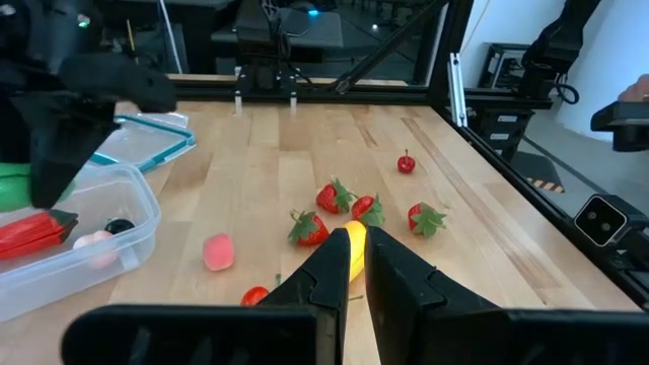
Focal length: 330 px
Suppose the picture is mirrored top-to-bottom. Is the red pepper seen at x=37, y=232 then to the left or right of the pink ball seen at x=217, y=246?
left
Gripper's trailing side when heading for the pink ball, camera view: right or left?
right
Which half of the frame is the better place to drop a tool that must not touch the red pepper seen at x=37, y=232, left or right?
right
